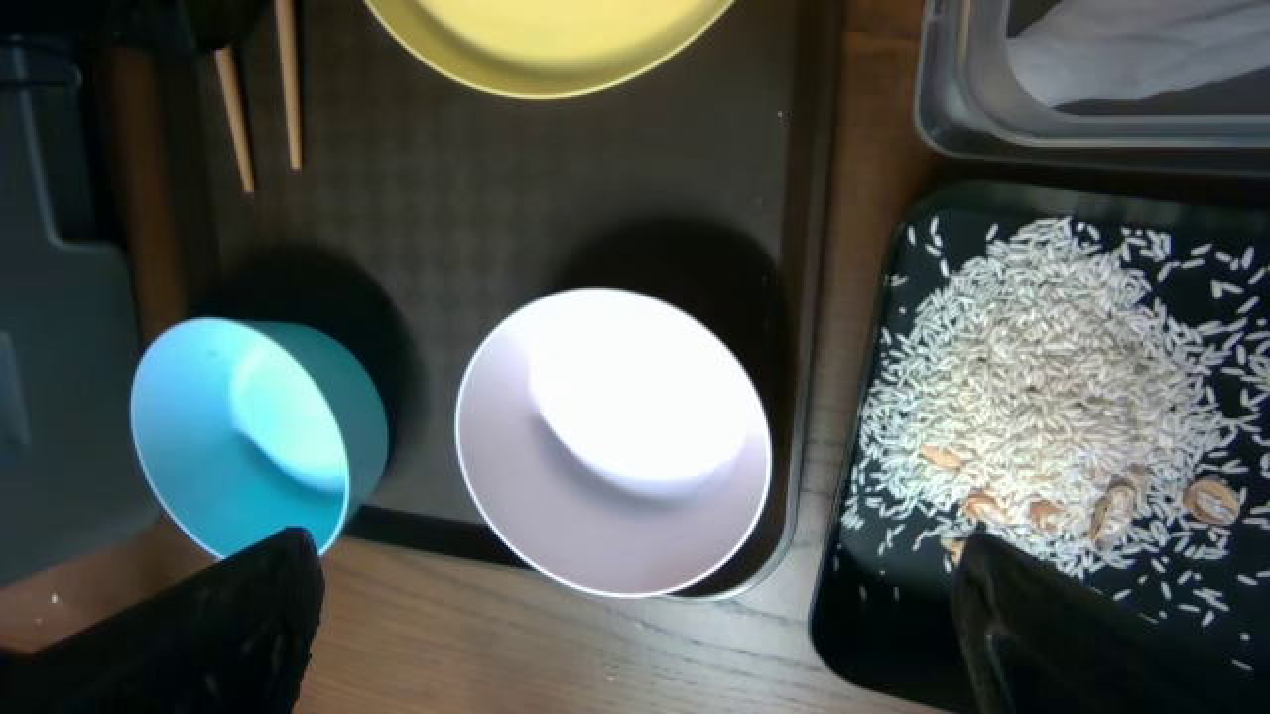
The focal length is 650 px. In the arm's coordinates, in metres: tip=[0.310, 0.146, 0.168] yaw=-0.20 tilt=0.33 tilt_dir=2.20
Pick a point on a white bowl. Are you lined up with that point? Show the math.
White bowl: pixel (610, 419)
Going straight down, the gripper lands at: (739, 355)
Offset right in the picture ≈ -0.054 m
Offset up in the picture ≈ -0.030 m
Picture right, in the arm's axes = (cos(yaw), sin(yaw)) = (cos(-0.20), sin(-0.20)) = (0.980, -0.199)
Picture up, in the arm's axes = (-sin(yaw), cos(yaw)) = (0.199, 0.980)
Move = offset right × picture right + offset up × picture up = -0.054 × (0.980, -0.199) + (-0.030) × (0.199, 0.980) = (-0.059, -0.019) m
Target = tip + move = (0.310, 0.146) + (-0.059, -0.019) = (0.251, 0.127) m
Distance to move = √((-0.059)² + (-0.019)²) = 0.062 m
Lined up (within 0.02 m)? 0.062 ≥ 0.02, so no
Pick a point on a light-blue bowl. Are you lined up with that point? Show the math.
Light-blue bowl: pixel (258, 407)
Going straight down, the gripper lands at: (739, 355)
Offset right in the picture ≈ -0.245 m
Offset up in the picture ≈ -0.043 m
Picture right, in the arm's axes = (cos(yaw), sin(yaw)) = (cos(-0.20), sin(-0.20)) = (0.980, -0.199)
Picture up, in the arm's axes = (-sin(yaw), cos(yaw)) = (0.199, 0.980)
Move = offset right × picture right + offset up × picture up = -0.245 × (0.980, -0.199) + (-0.043) × (0.199, 0.980) = (-0.249, 0.007) m
Target = tip + move = (0.310, 0.146) + (-0.249, 0.007) = (0.061, 0.153) m
Distance to move = √((-0.249)² + 0.007²) = 0.249 m
Lined up (within 0.02 m)? 0.249 ≥ 0.02, so no
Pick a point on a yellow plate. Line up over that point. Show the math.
Yellow plate: pixel (522, 48)
Going straight down, the gripper lands at: (739, 355)
Offset right in the picture ≈ -0.090 m
Offset up in the picture ≈ 0.120 m
Picture right, in the arm's axes = (cos(yaw), sin(yaw)) = (cos(-0.20), sin(-0.20)) = (0.980, -0.199)
Picture up, in the arm's axes = (-sin(yaw), cos(yaw)) = (0.199, 0.980)
Move = offset right × picture right + offset up × picture up = -0.090 × (0.980, -0.199) + 0.120 × (0.199, 0.980) = (-0.064, 0.136) m
Target = tip + move = (0.310, 0.146) + (-0.064, 0.136) = (0.246, 0.282) m
Distance to move = √((-0.064)² + 0.136²) = 0.150 m
Lined up before moving (within 0.02 m)? 0.150 ≥ 0.02, so no
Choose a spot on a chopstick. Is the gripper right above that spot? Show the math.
Chopstick: pixel (227, 70)
Going straight down, the gripper lands at: (739, 355)
Offset right in the picture ≈ -0.235 m
Offset up in the picture ≈ 0.120 m
Picture right, in the arm's axes = (cos(yaw), sin(yaw)) = (cos(-0.20), sin(-0.20)) = (0.980, -0.199)
Picture up, in the arm's axes = (-sin(yaw), cos(yaw)) = (0.199, 0.980)
Move = offset right × picture right + offset up × picture up = -0.235 × (0.980, -0.199) + 0.120 × (0.199, 0.980) = (-0.206, 0.164) m
Target = tip + move = (0.310, 0.146) + (-0.206, 0.164) = (0.104, 0.310) m
Distance to move = √((-0.206)² + 0.164²) = 0.263 m
Lined up (within 0.02 m)? 0.263 ≥ 0.02, so no
